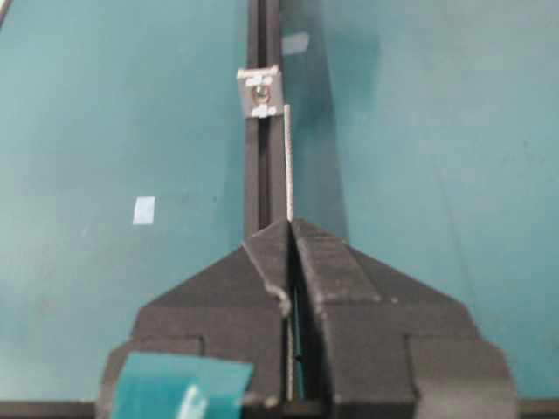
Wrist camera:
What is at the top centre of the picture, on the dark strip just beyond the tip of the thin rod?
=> A small silver metal bracket
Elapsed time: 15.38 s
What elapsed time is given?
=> The elapsed time given is 15.38 s.
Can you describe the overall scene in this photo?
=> Dark gripper fingers reach in from the bottom of the view over a teal surface, with a thin, pale rod running between them. Ahead of them is a dark, narrow rail with a small silver metal piece on it. A couple of small, pale rectangular patches are also visible on the surface.
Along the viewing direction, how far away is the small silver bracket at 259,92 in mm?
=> ~271 mm
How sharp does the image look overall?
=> The image is rather soft and slightly blurry.
